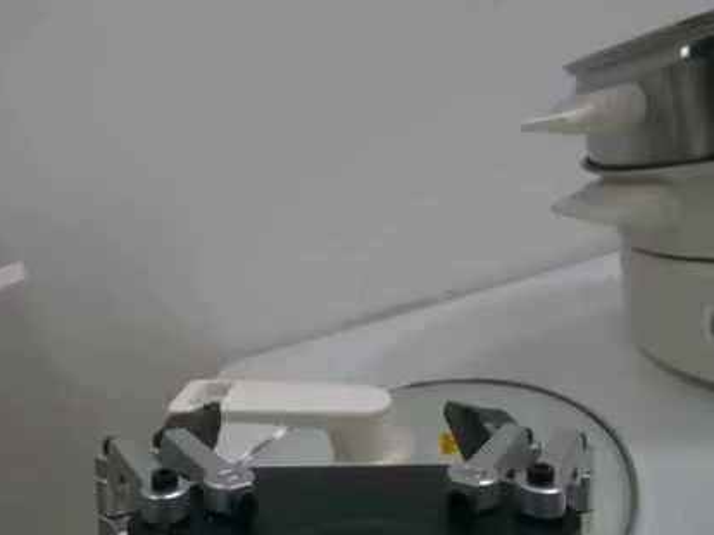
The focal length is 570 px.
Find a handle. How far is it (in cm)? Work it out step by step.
Location: (604, 109)
Edge pixels: (527, 130), (646, 101)
Apparent size = √((646 − 527)² + (130 − 101)²) = 122 px
Physical size ≈ 6.9 cm
Distance from the camera = focal length × physical size / apparent size = 570 × 6.9 / 122 = 32.2 cm
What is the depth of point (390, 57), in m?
0.68
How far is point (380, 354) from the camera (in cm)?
59.9
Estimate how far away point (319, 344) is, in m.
0.70
